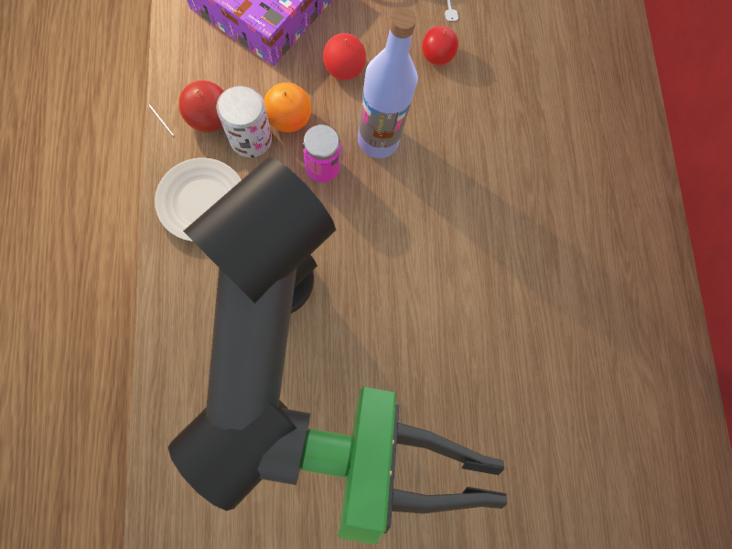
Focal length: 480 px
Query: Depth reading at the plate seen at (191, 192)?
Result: Roughly 0.820 m.
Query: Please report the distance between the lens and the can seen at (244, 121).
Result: Roughly 0.741 m from the viewpoint.
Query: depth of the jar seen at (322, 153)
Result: Roughly 0.749 m.
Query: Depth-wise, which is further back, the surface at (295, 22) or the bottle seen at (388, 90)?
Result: The surface at (295, 22), by depth.
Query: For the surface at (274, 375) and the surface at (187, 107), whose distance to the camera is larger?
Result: The surface at (187, 107) sits farther back.
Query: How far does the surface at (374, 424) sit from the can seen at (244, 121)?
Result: It comes to 0.495 m.
